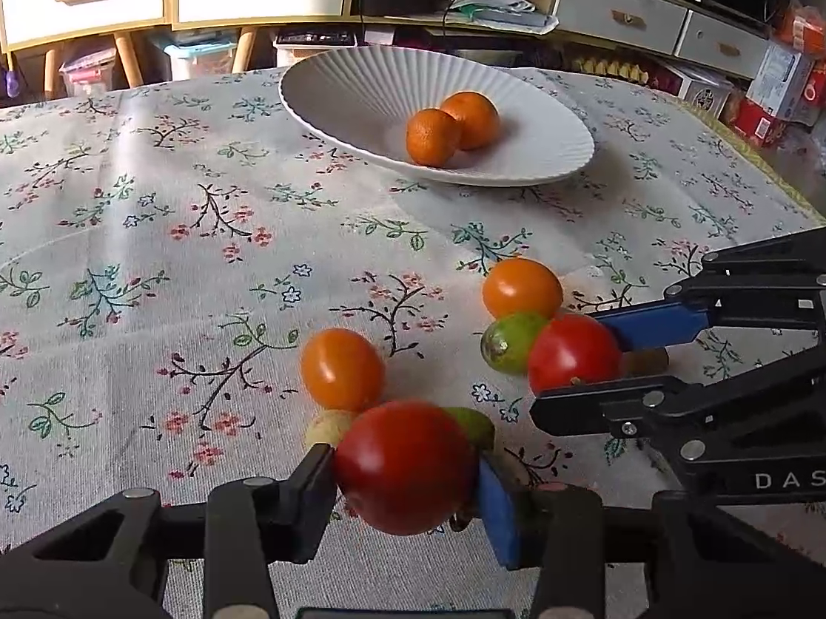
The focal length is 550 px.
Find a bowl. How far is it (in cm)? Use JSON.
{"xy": [347, 100], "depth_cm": 35.7}
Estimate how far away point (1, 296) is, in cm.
22.0
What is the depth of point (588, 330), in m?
0.188
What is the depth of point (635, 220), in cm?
34.4
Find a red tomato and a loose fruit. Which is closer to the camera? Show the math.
Red tomato: at (405, 467), depth ≈ 13.8 cm
Loose fruit: at (341, 367), depth ≈ 19.8 cm
Comparison: 13.8 < 19.8
Closer: red tomato
